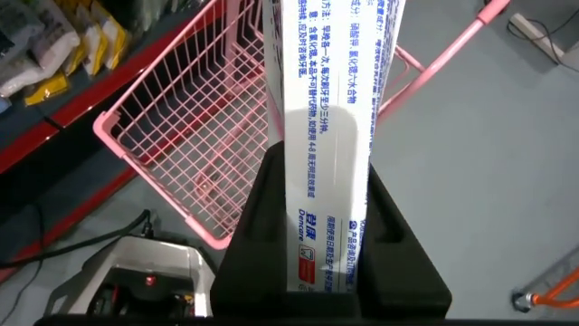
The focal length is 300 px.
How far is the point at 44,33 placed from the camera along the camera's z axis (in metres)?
0.695

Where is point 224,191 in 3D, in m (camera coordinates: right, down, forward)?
(-0.238, 0.113, 1.175)

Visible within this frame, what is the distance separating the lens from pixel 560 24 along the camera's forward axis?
4.615 feet

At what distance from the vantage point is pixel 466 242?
1218 mm

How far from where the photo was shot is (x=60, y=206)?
1113mm

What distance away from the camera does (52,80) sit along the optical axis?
0.739 m

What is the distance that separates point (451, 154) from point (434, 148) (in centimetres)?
8.1

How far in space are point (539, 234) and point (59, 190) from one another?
1.931 metres

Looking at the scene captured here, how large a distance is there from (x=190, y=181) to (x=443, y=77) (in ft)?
3.883

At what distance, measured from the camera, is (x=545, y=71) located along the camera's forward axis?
4.472ft

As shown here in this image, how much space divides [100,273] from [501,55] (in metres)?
1.799

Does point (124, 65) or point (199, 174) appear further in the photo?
point (199, 174)

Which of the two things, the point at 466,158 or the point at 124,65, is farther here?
the point at 466,158

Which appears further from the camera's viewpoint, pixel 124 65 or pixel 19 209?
pixel 19 209

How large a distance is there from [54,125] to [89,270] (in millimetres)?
435

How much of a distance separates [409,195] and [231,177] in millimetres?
737

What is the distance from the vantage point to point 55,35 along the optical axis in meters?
0.701

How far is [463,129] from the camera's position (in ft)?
4.248

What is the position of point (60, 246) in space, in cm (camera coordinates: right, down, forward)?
(-86.6, 32.4, 115.2)

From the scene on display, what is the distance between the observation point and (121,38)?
28.89 inches

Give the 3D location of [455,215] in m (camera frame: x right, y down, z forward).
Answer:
(0.707, 0.221, 1.232)
